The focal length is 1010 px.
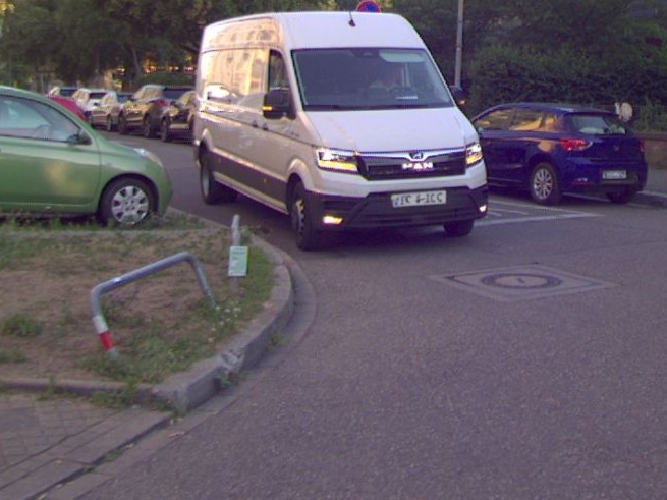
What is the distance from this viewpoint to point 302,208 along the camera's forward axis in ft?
34.9

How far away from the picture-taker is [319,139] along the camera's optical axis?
33.4 feet

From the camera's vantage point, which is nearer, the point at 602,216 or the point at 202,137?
the point at 602,216

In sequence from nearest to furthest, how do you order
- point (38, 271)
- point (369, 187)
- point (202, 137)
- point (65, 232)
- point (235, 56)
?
point (38, 271) < point (369, 187) < point (65, 232) < point (235, 56) < point (202, 137)

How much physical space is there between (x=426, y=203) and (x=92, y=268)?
3.34 metres

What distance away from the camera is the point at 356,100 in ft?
35.0

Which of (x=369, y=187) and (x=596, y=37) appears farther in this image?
(x=596, y=37)

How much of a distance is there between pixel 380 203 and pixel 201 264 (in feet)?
6.56

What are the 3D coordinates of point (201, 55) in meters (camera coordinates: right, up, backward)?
(-2.00, 2.85, -15.36)

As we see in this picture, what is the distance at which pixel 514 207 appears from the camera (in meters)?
13.4

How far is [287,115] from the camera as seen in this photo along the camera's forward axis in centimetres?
1103

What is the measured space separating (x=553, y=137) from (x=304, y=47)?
4.63 meters

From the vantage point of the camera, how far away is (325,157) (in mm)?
10153

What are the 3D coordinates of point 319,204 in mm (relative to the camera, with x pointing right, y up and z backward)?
(-133, 450, -10124)

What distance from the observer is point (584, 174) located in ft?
45.5

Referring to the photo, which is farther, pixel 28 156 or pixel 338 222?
pixel 28 156

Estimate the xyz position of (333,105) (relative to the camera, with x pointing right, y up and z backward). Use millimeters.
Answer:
(5, 1459, -10579)

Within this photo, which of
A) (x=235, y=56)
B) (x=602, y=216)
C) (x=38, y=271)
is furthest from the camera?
(x=235, y=56)

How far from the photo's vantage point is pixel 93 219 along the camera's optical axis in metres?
11.8

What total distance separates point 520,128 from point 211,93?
4549 mm

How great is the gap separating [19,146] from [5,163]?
22 cm

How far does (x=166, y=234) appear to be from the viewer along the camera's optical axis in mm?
11002

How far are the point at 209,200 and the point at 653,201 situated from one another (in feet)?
21.6
